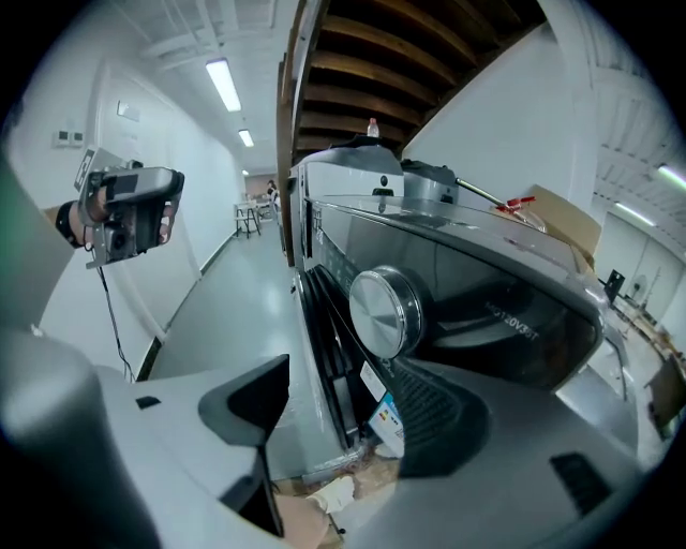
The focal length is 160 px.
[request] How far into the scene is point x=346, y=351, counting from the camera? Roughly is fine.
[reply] 0.2 m.
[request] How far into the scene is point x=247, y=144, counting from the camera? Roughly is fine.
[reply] 2.7 m.
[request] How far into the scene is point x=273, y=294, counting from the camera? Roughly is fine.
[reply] 1.5 m.
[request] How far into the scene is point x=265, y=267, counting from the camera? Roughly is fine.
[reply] 1.9 m.
